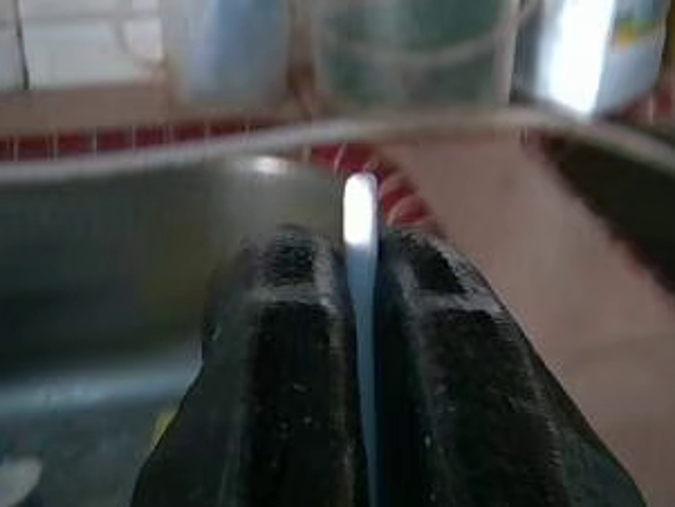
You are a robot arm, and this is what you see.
1. Between point (149,158) and the thin white utensil handle at (359,247), what's the distance in cm? Answer in JSON.
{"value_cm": 36.4}
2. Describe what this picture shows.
Two black gripper fingers hold a thin, pale object beside a metal sink, with blurry containers standing against a tiled wall behind.
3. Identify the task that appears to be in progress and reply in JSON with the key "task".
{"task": "holding a thin, light-coloured object at a kitchen sink, possibly for dishwashing"}
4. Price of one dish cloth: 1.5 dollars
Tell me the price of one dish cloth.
One dish cloth costs 1.5 dollars.
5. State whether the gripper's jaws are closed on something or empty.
The jaws are closed on a thin, pale object.
